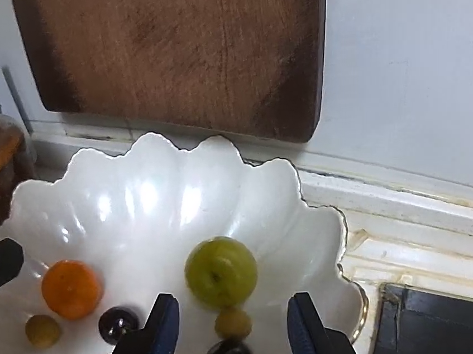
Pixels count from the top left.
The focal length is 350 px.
Nudging the white scalloped bowl near column 133, row 214 so it sits nearer the image's vertical centre line means moving it which way, left or right? -> Right
If the camera pans right, will the white scalloped bowl near column 133, row 214 drift toward the middle of the frame? -> No
